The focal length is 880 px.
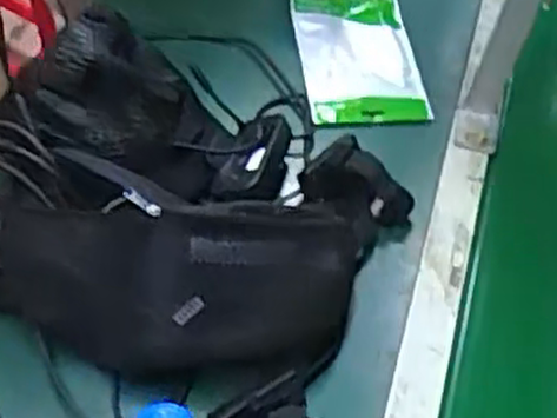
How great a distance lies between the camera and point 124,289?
63.0 centimetres

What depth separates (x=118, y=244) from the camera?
0.619m

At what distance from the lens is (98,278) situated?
24.85 inches

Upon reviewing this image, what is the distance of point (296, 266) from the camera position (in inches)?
26.26

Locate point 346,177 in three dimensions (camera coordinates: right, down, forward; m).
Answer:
(0.058, -0.027, 0.747)

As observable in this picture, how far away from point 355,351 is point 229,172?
0.593 feet

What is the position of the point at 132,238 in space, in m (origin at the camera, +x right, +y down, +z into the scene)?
(-0.103, 0.021, 0.619)

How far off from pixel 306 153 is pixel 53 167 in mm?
245

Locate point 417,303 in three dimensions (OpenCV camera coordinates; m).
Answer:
(0.114, 0.077, 0.726)

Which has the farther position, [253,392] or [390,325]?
[390,325]

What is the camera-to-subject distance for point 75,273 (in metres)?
0.636

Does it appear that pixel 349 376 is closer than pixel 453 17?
Yes

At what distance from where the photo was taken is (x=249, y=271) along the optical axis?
657 mm

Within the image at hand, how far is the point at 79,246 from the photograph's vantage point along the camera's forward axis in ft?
2.049

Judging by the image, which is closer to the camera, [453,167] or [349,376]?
[349,376]

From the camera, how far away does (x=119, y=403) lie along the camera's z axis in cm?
63.5

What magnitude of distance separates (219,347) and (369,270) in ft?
0.541

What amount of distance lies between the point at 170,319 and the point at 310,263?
11.6 centimetres

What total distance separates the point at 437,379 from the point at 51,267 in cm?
30.5

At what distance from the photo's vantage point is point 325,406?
0.675m

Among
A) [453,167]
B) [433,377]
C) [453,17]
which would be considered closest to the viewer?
[433,377]

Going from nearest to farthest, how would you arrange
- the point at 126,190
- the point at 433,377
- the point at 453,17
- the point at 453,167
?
the point at 126,190, the point at 433,377, the point at 453,167, the point at 453,17
